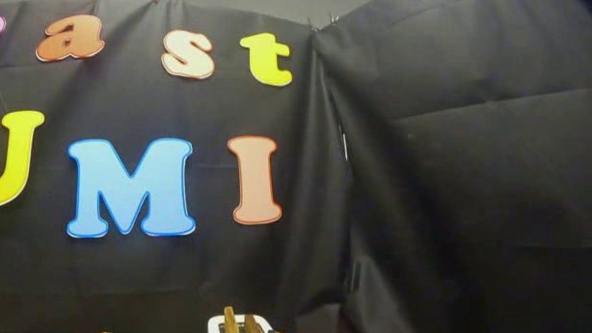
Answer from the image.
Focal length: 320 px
### Which is at less depth: the surface at (323,151) or the surface at (3,279)?
the surface at (3,279)

### So how far away from us is the surface at (117,232) in this picture? I need it in centimeters.
70.4 cm

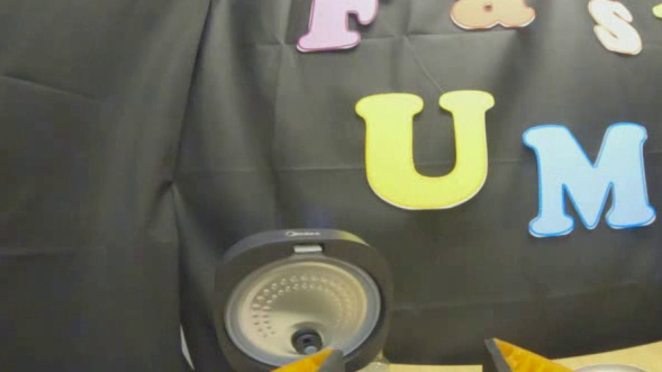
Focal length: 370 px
### So how far away from us is the surface at (446,34) in this picture? I need it in centimeters.
89.7 cm

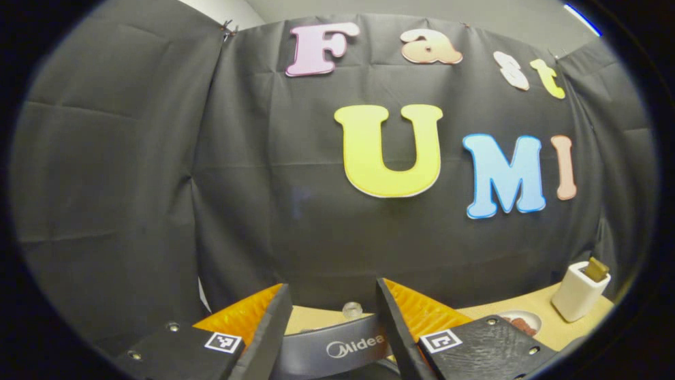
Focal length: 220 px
### So how far away from us is the surface at (423,262) in this picture? I need it in centimeters.
62.8 cm

